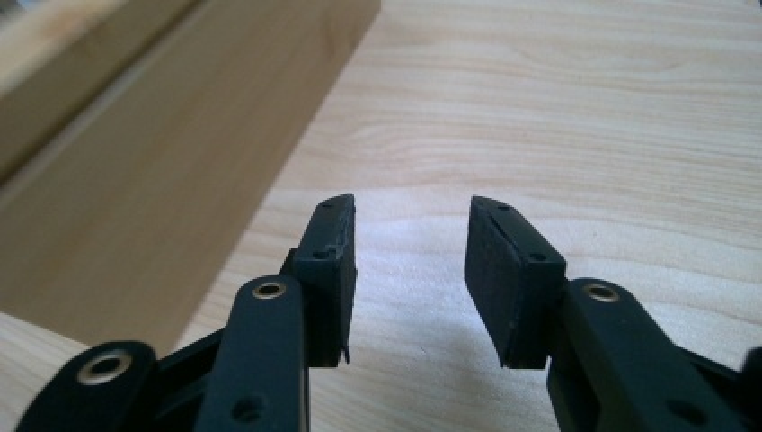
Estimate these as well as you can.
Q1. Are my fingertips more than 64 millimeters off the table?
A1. no

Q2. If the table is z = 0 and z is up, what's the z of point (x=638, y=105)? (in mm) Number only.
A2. 0

